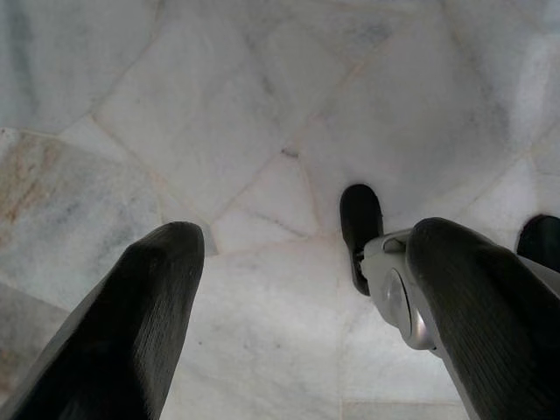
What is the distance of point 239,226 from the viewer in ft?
2.218

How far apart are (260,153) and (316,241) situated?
194 millimetres

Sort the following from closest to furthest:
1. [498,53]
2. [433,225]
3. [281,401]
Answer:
[433,225], [498,53], [281,401]

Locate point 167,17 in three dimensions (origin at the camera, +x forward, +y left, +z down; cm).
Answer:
(67.0, 21.8, -36.9)

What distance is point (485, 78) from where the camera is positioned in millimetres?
614

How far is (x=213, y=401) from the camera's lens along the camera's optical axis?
707 mm

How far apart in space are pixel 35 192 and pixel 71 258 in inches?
6.01

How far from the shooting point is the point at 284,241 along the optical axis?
2.193 feet

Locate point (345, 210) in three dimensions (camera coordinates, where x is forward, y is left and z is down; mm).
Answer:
(642, -115, 1)

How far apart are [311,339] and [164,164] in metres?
0.441

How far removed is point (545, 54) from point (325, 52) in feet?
1.239

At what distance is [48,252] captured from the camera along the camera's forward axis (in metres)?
0.722

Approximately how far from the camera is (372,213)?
63.0 cm

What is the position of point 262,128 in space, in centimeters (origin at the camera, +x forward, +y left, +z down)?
(66.0, 3.7, -15.2)

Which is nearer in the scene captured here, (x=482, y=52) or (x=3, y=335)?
(x=482, y=52)

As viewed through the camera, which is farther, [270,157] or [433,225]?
[270,157]

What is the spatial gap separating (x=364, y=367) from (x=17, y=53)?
927mm

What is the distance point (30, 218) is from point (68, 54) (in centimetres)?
34.0

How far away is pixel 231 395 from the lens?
702 mm

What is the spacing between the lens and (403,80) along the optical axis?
629mm

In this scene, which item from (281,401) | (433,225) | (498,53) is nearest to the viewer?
(433,225)

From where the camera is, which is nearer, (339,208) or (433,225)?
(433,225)

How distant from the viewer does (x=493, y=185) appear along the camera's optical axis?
621 mm
